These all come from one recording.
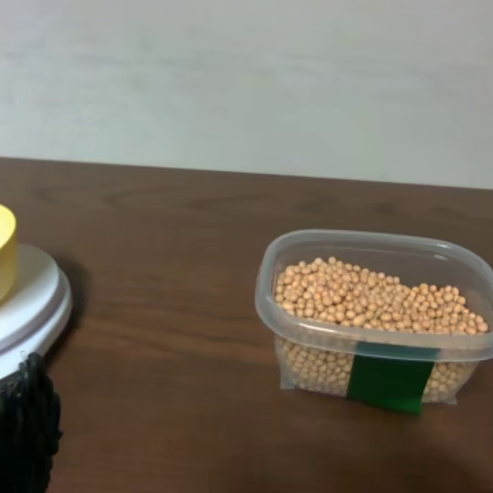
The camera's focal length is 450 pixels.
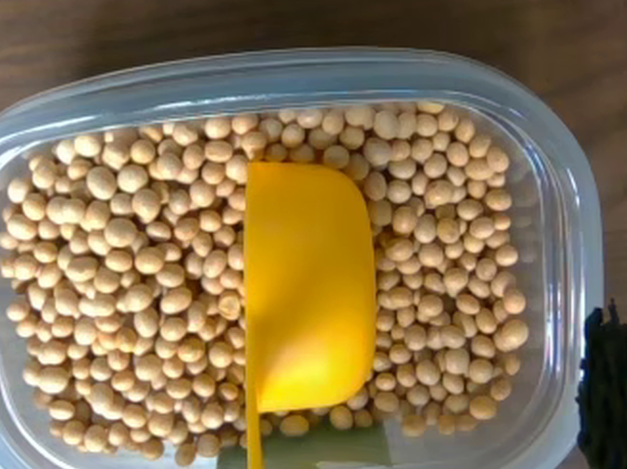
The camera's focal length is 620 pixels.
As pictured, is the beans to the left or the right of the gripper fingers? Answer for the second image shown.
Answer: Left.
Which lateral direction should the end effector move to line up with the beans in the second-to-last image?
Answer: Right.
